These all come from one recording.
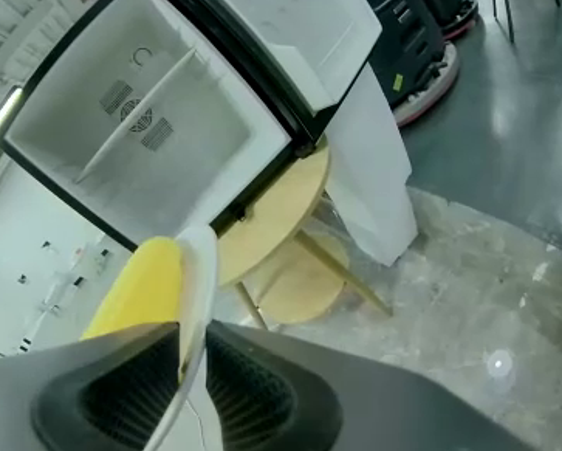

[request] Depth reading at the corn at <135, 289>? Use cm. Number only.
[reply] 11.7
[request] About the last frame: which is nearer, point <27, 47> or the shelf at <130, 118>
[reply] shelf at <130, 118>
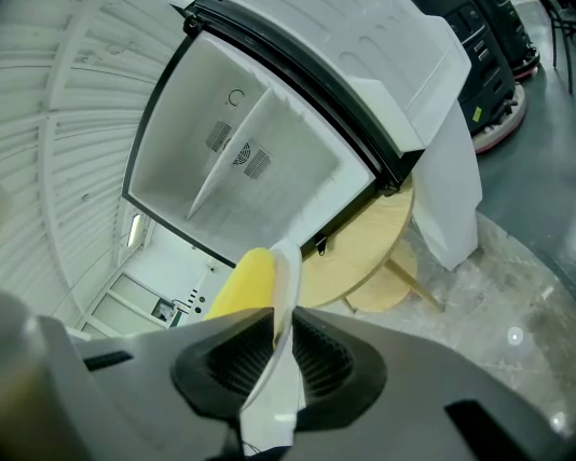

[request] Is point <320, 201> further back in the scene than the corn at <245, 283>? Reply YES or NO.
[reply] YES
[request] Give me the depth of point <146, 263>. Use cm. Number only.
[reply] 354.0
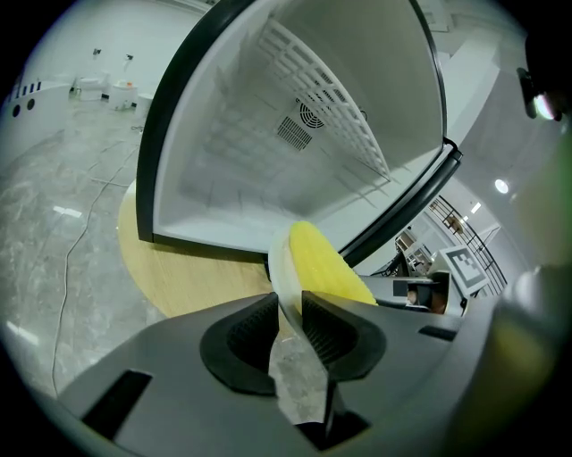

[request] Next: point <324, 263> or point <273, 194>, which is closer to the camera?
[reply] point <324, 263>
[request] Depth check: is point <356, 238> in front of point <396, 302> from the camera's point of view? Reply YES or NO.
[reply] NO
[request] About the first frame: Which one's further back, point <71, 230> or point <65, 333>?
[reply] point <71, 230>
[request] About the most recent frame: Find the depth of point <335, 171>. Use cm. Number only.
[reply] 39.3
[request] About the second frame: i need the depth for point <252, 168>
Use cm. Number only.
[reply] 48.3
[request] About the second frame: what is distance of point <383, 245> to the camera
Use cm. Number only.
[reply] 25.8
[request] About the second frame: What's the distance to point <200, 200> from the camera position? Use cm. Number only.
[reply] 37.1
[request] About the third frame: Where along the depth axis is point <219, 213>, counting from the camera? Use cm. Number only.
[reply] 21.2
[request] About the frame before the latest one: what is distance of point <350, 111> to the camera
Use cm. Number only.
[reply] 19.7
